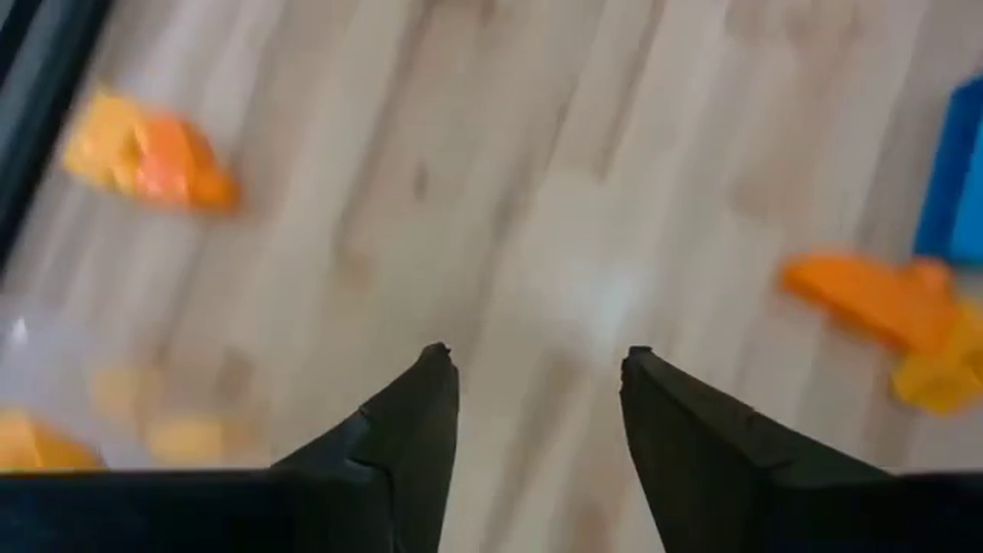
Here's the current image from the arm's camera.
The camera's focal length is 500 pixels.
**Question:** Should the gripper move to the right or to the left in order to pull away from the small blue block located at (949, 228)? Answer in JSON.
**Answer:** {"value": "left"}

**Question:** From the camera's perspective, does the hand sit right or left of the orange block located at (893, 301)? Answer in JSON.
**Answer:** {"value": "left"}

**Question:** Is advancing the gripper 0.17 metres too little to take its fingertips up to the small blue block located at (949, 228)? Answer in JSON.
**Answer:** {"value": true}

